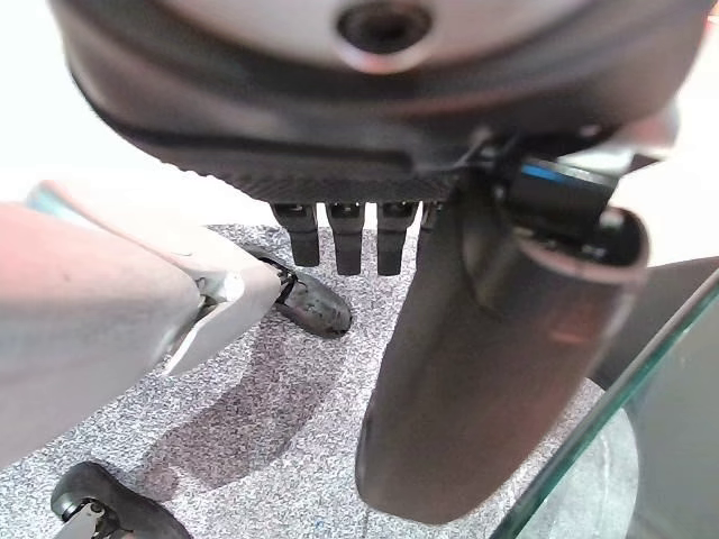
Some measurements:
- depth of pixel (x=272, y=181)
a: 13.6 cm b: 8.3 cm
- b
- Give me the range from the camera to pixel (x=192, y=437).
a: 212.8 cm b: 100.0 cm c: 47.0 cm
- c
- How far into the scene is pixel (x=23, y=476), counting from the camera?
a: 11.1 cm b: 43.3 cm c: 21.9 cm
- b
